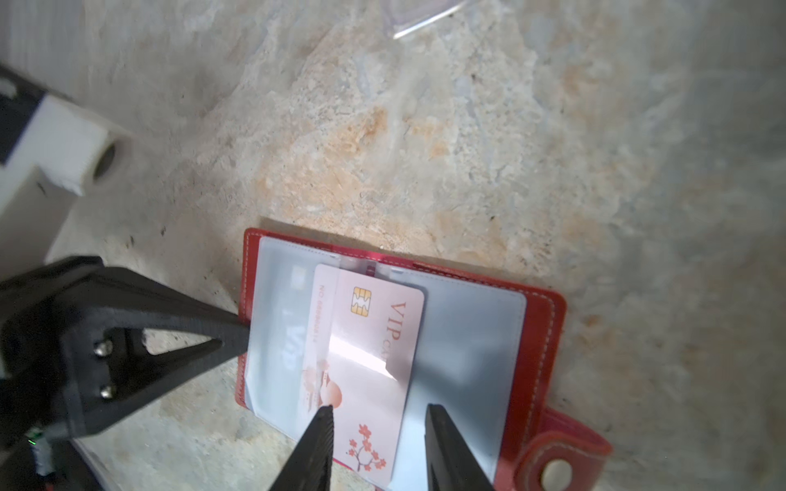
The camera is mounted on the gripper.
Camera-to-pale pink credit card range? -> 12.4 centimeters or so.
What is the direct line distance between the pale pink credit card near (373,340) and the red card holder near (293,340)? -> They're about 4.9 centimeters apart.
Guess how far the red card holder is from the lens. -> Its depth is about 14.7 centimeters.
